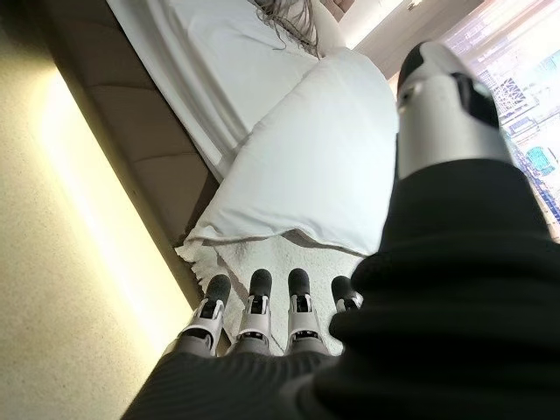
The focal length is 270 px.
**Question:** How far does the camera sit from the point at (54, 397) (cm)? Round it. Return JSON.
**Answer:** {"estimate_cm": 46}

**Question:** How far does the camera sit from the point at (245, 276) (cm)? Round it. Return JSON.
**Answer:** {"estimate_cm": 50}

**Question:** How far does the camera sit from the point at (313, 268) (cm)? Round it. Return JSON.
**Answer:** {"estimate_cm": 55}

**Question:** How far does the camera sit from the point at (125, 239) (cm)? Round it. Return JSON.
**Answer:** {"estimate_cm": 65}

